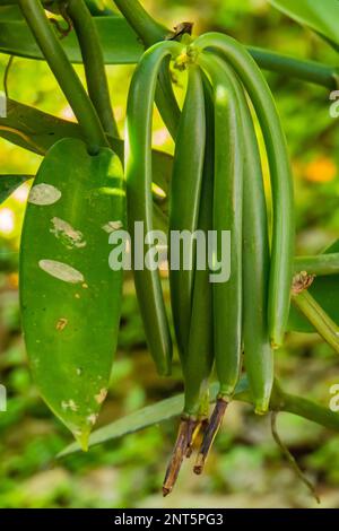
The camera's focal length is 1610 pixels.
the thick waxy leaf @ <72, 279> length estimate ... 13.4 centimetres
depth of the green vanilla pod @ <146, 197> ... 71.4 centimetres
gripper opening for the green vanilla pod @ <146, 197> ... 1.0 centimetres
the thick waxy leaf @ <72, 279> width (real) ... 4.4 centimetres
camera depth of the thick waxy leaf @ <72, 279> ... 71.3 centimetres
